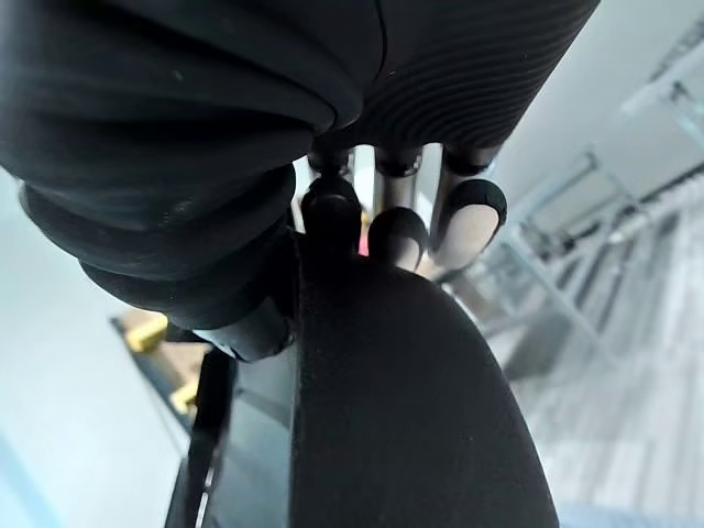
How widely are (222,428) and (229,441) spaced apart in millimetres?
35

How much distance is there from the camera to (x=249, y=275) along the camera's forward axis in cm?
7.5

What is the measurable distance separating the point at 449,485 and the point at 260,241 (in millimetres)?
57

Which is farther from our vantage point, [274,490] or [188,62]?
[274,490]

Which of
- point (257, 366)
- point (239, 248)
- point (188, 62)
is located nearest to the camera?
point (188, 62)

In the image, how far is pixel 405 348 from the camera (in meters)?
0.065

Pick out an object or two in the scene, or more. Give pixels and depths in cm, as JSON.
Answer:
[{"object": "black housing", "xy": [406, 406], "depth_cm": 5.7}]

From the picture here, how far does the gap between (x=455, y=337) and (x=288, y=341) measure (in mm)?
47

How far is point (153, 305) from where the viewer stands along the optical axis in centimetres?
6.8

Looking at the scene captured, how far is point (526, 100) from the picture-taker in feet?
0.280

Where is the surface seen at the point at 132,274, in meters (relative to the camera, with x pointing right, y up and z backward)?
(-0.039, 0.001, -0.061)

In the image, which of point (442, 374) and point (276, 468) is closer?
point (442, 374)

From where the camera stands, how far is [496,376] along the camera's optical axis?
0.069 metres

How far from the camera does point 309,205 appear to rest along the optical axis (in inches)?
4.71

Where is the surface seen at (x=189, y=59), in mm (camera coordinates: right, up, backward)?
(-20, 28, -43)

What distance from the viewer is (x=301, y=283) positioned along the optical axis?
75 mm

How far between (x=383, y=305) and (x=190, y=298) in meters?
0.040

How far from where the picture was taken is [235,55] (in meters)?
0.047
